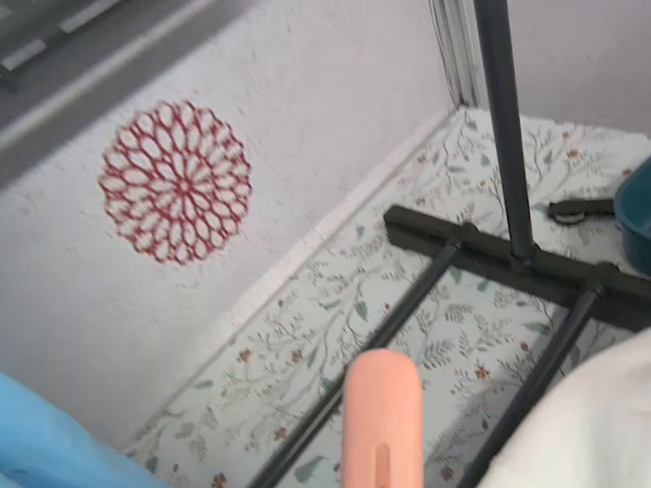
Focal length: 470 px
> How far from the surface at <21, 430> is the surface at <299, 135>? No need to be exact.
0.44m
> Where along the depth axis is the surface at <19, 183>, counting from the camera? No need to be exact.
0.47m
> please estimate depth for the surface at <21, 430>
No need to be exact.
0.27m
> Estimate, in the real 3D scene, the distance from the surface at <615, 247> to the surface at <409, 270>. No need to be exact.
0.23m
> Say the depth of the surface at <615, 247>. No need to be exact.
0.45m
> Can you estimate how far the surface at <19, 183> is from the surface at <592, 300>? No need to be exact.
0.52m
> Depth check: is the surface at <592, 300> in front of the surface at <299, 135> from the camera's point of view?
yes
